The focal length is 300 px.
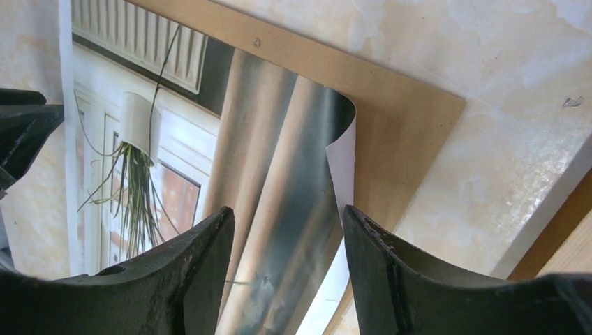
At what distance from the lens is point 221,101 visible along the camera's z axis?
198 mm

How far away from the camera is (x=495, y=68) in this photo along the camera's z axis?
0.128m

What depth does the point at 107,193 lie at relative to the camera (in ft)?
0.957

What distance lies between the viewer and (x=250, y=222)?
0.219m

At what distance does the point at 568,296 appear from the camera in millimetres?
33

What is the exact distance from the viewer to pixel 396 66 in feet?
0.478

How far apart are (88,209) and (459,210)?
0.348 metres

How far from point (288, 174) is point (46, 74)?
0.264 metres

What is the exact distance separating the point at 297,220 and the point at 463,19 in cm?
14.1

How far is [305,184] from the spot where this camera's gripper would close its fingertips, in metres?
0.042

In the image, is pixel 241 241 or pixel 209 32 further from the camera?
pixel 241 241

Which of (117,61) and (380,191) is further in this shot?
(117,61)

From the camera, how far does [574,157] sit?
0.409 ft

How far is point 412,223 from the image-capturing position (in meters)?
0.165

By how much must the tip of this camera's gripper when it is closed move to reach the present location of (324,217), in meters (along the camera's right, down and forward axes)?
(0.022, 0.009, 0.040)

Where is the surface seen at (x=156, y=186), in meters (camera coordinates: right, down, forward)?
(-0.118, 0.015, 0.255)

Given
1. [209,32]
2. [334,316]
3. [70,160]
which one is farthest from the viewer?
[70,160]

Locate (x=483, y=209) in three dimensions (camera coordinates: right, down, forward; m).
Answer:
(0.092, 0.019, 0.147)

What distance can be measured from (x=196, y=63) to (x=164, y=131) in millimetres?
63

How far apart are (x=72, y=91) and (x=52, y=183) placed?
136mm

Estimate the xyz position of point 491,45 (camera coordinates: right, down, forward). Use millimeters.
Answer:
(82, -52, 126)

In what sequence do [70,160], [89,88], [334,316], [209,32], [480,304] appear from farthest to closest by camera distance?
[70,160]
[89,88]
[334,316]
[209,32]
[480,304]

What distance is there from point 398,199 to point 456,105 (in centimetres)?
5.6

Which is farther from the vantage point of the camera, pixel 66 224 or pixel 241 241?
pixel 66 224

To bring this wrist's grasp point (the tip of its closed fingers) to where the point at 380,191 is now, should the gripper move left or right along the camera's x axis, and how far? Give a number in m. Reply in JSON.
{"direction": "right", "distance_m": 0.050}

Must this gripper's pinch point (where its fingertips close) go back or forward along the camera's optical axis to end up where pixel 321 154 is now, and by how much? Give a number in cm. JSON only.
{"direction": "forward", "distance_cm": 2.8}

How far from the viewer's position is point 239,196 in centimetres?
21.6
